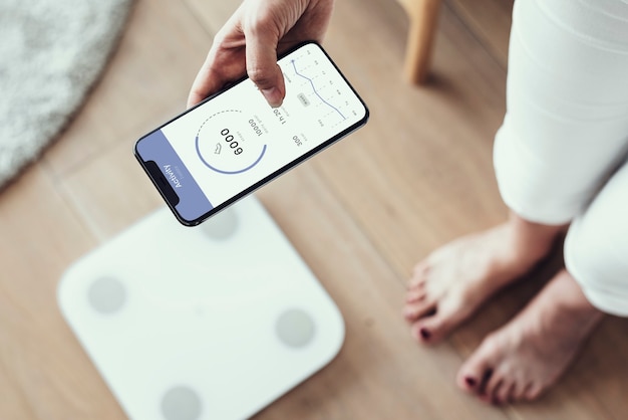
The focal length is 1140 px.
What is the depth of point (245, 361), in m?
0.96
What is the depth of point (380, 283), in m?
0.99
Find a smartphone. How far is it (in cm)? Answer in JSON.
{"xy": [249, 137], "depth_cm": 71.6}
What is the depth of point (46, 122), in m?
1.03
